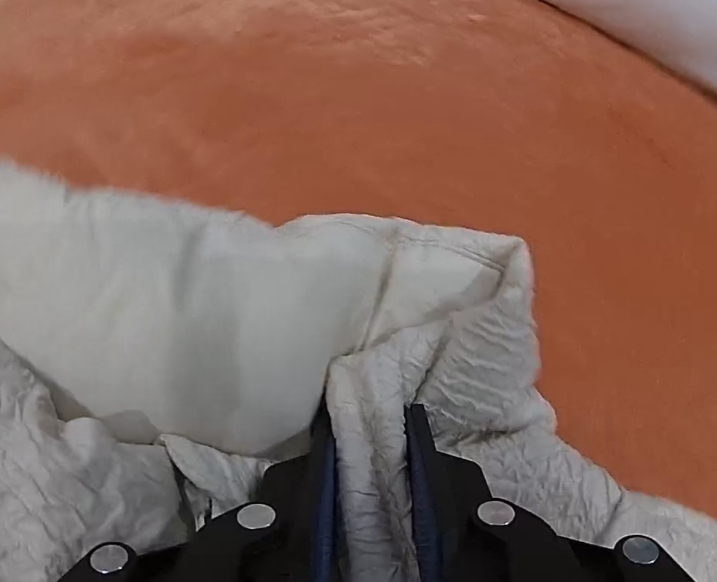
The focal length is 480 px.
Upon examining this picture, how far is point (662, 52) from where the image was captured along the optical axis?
48.8 centimetres

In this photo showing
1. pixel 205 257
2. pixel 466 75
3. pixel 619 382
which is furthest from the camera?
pixel 466 75

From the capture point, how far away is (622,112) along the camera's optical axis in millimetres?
327

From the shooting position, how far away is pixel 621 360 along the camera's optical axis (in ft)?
0.56

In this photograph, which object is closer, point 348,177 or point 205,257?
point 205,257

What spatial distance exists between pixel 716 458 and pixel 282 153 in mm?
224

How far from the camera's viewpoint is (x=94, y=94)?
195 mm

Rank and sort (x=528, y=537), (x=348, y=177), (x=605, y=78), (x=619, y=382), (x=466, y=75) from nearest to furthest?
1. (x=528, y=537)
2. (x=619, y=382)
3. (x=348, y=177)
4. (x=466, y=75)
5. (x=605, y=78)

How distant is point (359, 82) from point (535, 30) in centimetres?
26.7

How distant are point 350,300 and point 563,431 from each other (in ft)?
0.29

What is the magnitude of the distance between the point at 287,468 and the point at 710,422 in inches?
7.10

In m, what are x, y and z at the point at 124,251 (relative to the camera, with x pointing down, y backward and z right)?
(-0.010, -0.109, -0.058)

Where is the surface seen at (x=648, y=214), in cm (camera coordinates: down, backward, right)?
(-4.6, -24.1, 16.8)

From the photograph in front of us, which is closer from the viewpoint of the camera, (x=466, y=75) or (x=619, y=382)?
(x=619, y=382)

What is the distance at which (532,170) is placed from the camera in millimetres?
232

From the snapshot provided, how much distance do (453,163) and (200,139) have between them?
0.376ft

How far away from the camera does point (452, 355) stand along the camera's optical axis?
0.352 feet

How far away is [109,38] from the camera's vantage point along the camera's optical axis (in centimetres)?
23.1

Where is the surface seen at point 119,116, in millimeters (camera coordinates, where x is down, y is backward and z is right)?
(-80, -189, -108)

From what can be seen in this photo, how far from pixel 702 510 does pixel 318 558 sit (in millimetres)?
158

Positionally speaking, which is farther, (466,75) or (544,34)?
(544,34)

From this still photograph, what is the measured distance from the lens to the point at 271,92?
221 millimetres

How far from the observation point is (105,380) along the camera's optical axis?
111 mm
